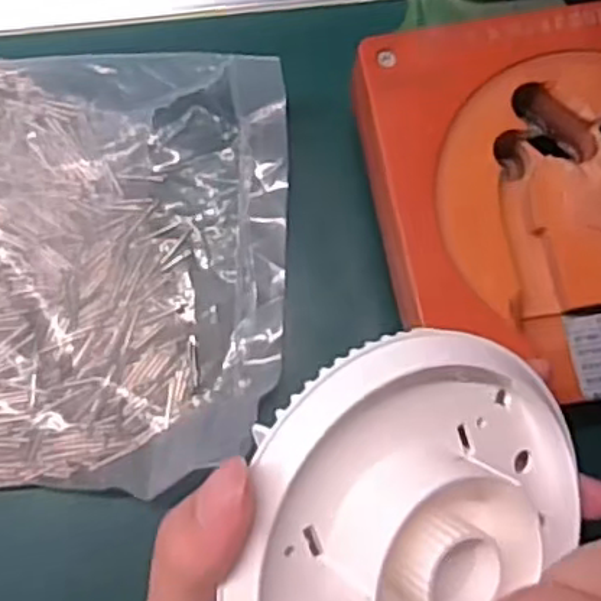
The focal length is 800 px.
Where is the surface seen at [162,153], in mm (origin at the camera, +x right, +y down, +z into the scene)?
(-63, -67, 358)

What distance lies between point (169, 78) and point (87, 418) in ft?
0.474

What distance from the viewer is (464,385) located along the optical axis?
0.255 m

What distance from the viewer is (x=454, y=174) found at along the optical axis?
0.306 m

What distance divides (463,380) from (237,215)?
0.138 meters

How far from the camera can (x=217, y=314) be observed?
34.5 centimetres

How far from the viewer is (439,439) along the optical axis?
25.3 centimetres

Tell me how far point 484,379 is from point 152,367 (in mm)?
143

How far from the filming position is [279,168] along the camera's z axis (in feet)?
1.155

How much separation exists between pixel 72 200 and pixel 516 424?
20.6 cm

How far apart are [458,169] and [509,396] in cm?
9.0

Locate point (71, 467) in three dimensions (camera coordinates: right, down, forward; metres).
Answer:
(-0.094, 0.067, 0.327)

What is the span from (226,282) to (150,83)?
0.091m

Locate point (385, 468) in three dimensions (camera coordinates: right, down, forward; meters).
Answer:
(0.024, 0.048, 0.244)

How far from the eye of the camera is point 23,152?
0.349 meters

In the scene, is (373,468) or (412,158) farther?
(412,158)

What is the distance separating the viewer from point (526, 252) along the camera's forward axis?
31.1 centimetres

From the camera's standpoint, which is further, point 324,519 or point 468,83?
point 468,83

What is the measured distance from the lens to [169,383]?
0.336 m

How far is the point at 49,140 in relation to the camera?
1.160ft

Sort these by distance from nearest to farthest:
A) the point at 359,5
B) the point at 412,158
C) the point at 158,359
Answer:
the point at 412,158 < the point at 158,359 < the point at 359,5

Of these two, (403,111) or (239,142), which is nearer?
(403,111)

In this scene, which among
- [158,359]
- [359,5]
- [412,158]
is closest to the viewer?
[412,158]
